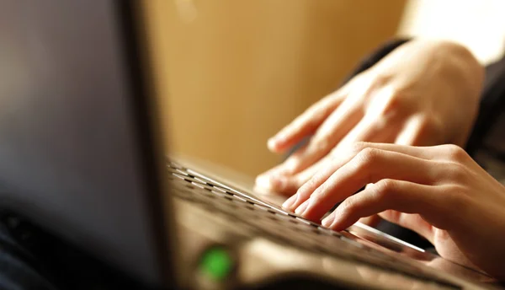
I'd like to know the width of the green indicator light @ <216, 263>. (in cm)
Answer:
1.3
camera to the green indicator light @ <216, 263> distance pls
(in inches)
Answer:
9.1
